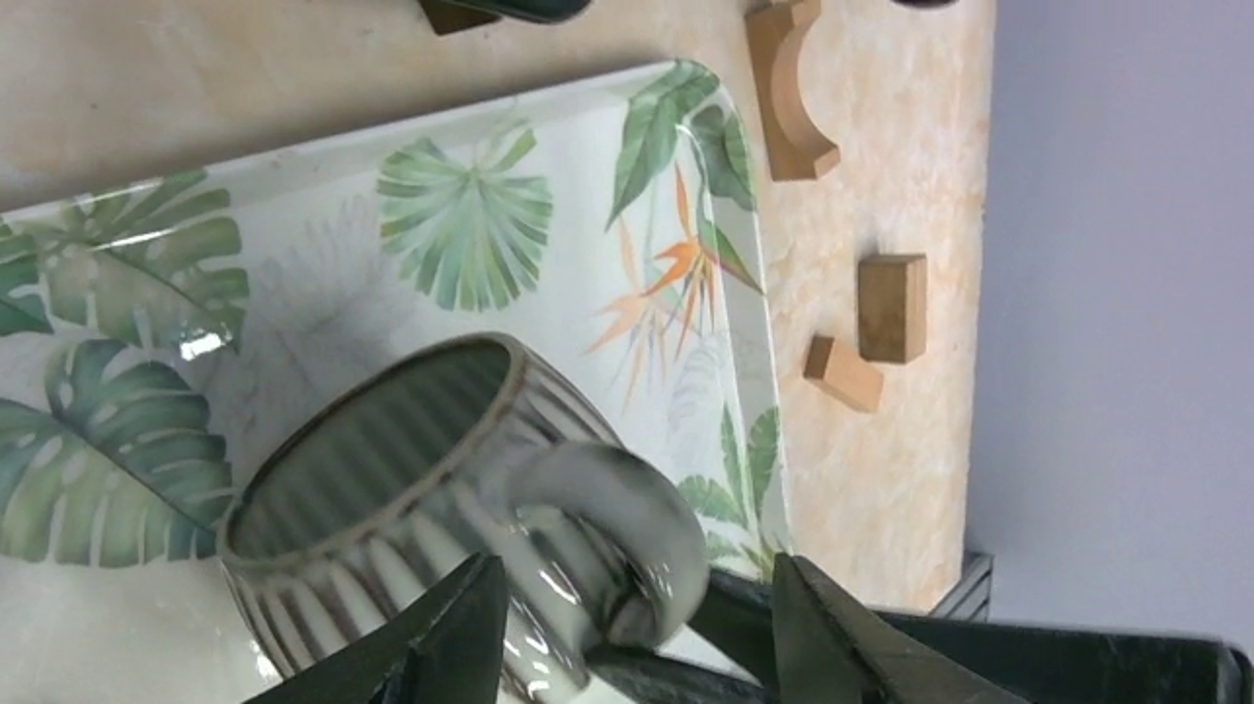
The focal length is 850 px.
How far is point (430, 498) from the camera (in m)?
0.168
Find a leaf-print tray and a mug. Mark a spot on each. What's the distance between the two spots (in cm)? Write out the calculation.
Leaf-print tray: pixel (92, 342), depth ≈ 19.5 cm
Mug: pixel (461, 459), depth ≈ 17.0 cm
Offset across the image ≈ 9.6 cm
Depth offset = 19.5 − 17.0 = 2.5 cm
Total distance = √(offset across the image² + depth offset²) = √(9.6² + 2.5²) = 9.9 cm
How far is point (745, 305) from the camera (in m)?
0.389
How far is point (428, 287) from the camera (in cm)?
26.3
